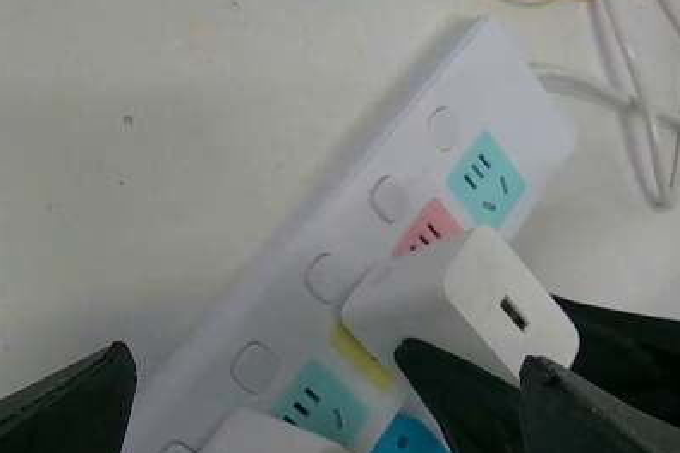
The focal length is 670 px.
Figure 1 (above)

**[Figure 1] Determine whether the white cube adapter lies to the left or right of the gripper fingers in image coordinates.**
Right.

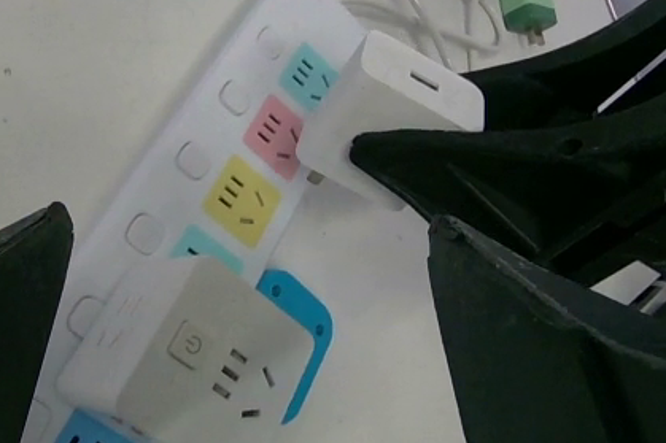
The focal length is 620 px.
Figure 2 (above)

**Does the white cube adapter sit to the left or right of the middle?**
Left.

